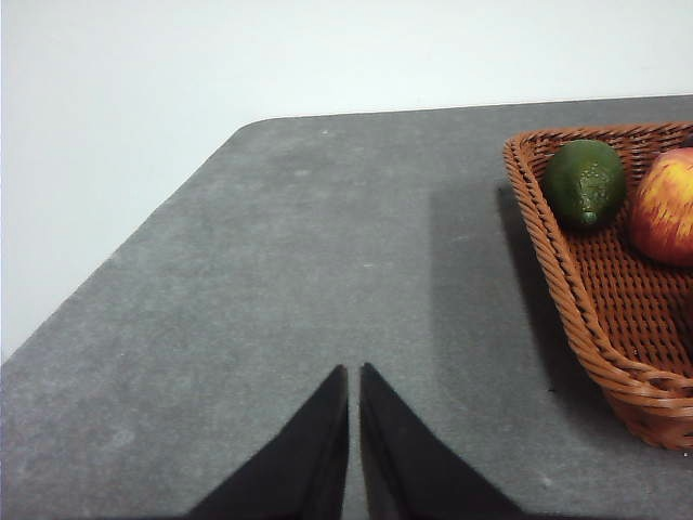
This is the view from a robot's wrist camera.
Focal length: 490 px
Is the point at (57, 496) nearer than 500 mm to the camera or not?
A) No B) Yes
B

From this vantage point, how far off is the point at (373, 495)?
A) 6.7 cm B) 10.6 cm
B

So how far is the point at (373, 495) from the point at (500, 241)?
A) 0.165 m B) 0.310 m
B

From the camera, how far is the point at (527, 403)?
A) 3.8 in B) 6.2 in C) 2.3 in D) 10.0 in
D

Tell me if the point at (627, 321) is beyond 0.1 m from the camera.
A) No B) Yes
B

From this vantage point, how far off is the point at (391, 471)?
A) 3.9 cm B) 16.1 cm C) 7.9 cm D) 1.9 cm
C

